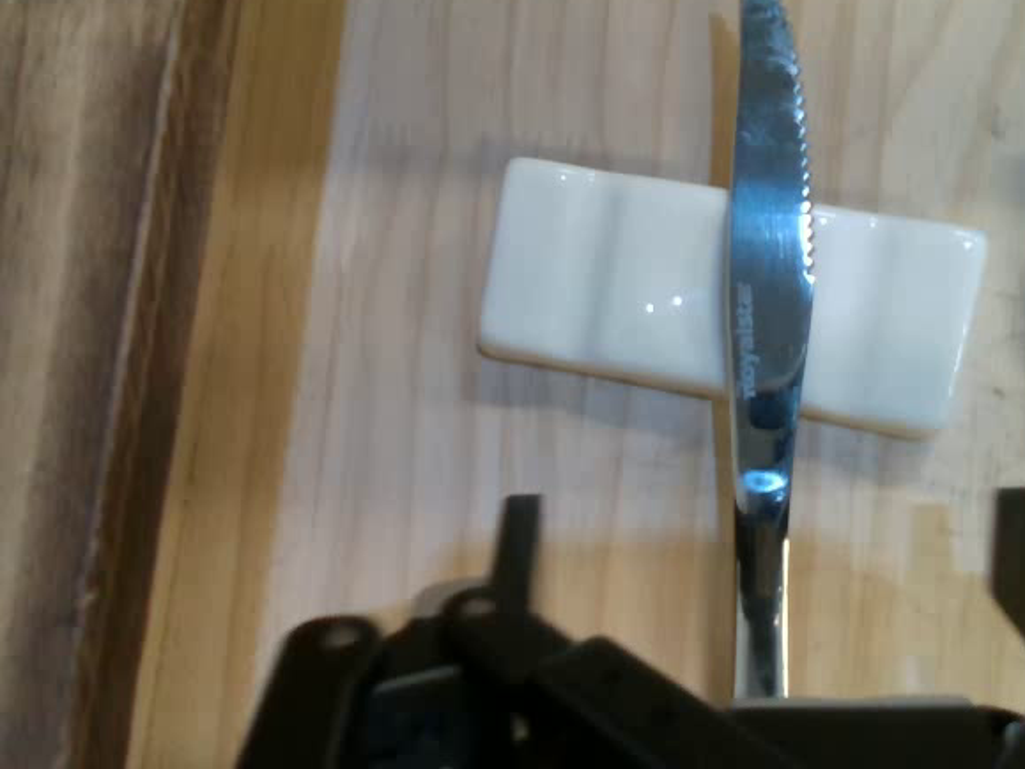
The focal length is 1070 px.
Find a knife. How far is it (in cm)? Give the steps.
Location: (765, 271)
Endpoints: (729, 319), (809, 320)
Span in pixels = √((809 − 729)² + (320 − 319)²) = 80 px
True span ≈ 1.7 cm
Distance = focal length × true span ÷ span in pixels = 1070 × 1.7 ÷ 80 = 22.7 cm
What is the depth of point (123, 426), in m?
0.154
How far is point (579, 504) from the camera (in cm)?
25.0
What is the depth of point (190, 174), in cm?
16.3
